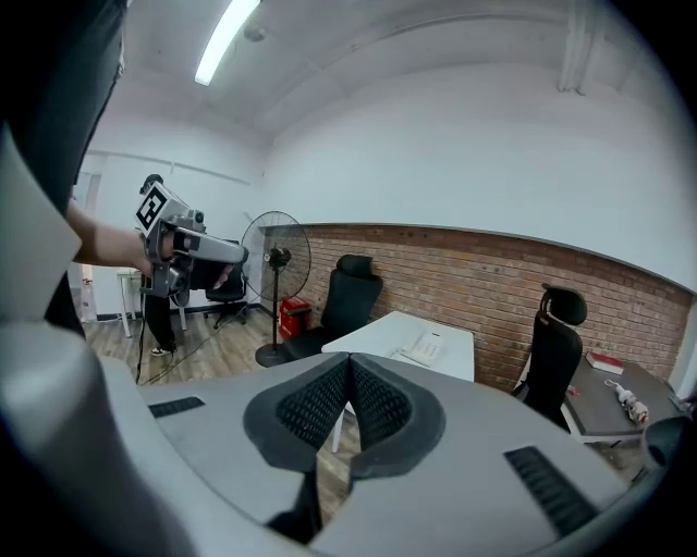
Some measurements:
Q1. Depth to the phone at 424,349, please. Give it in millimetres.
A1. 670

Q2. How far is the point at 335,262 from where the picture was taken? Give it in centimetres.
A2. 170.3

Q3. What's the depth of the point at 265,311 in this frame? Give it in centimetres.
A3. 266.5

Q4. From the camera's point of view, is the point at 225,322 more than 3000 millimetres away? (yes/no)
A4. no

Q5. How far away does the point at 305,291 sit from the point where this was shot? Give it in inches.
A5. 78.1

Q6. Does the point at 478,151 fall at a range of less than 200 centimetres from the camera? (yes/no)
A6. yes

